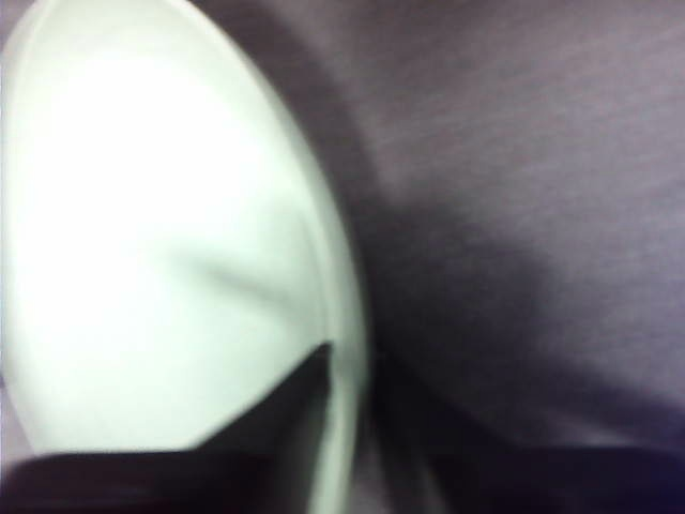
**The spot at pixel (x=469, y=252) — depth?**
about 115 mm

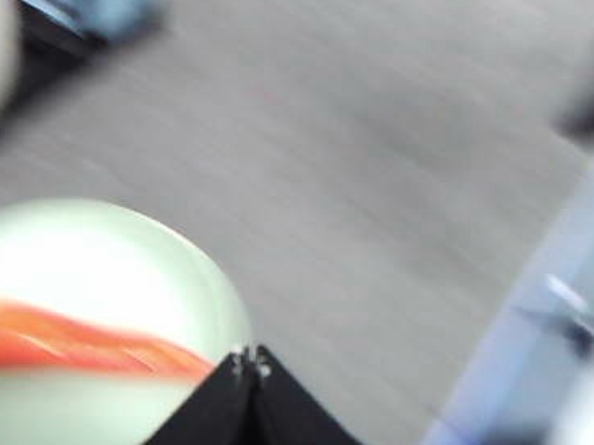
**The spot at pixel (x=512, y=80) — depth?**
about 650 mm

